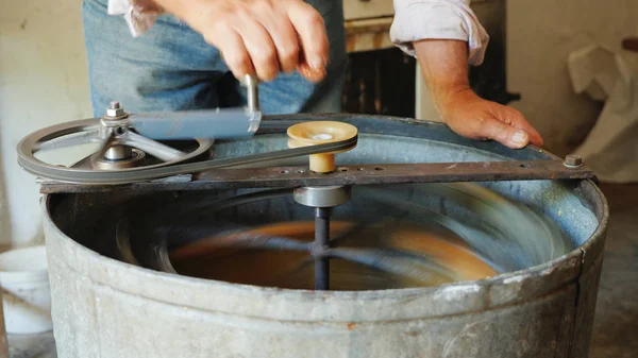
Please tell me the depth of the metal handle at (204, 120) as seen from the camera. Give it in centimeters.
117.5 cm
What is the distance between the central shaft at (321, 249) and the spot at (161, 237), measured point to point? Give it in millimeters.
177 mm
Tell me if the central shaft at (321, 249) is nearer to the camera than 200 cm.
yes
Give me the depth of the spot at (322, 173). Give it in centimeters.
114.2 cm
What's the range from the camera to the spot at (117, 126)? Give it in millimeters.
1168 mm
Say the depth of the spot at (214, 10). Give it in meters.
1.119 m
